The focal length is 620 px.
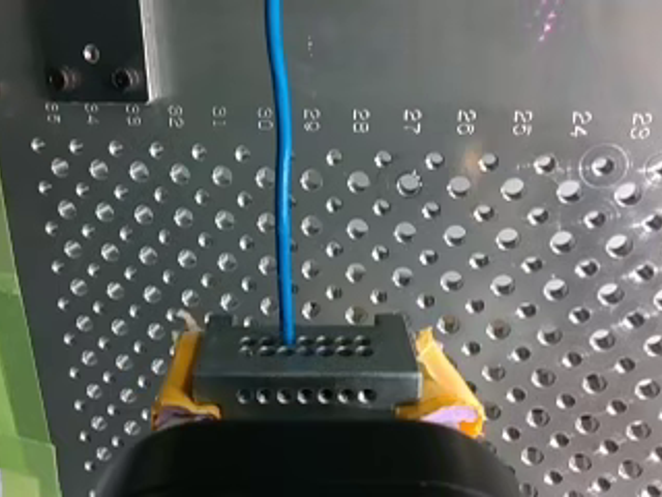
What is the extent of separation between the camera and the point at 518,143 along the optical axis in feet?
0.788

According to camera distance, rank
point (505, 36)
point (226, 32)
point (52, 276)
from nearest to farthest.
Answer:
point (505, 36)
point (226, 32)
point (52, 276)

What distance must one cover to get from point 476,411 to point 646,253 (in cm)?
16.2

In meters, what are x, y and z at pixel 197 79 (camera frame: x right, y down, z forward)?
(-0.055, -0.070, 0.258)

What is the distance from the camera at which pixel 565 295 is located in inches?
10.05

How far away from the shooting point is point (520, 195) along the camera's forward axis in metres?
0.246

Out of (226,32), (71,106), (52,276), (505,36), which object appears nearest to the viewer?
(505,36)

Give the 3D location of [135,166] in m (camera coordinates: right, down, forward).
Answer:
(-0.088, -0.037, 0.277)

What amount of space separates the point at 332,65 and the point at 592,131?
0.099m

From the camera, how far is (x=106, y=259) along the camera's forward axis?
297mm

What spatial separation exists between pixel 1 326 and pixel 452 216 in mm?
243

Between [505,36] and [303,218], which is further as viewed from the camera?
[303,218]

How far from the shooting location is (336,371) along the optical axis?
0.108m

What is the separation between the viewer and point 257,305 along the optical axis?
28.7 centimetres

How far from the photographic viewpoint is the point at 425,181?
0.252m

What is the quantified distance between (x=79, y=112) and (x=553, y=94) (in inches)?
7.72

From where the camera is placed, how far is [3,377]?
0.337m

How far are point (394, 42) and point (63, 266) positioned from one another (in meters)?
0.191

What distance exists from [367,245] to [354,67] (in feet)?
0.237

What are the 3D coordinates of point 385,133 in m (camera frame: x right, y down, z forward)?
(0.022, -0.045, 0.249)

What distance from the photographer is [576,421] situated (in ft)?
0.894

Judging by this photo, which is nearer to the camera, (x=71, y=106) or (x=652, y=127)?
(x=652, y=127)

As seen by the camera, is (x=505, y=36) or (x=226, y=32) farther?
(x=226, y=32)
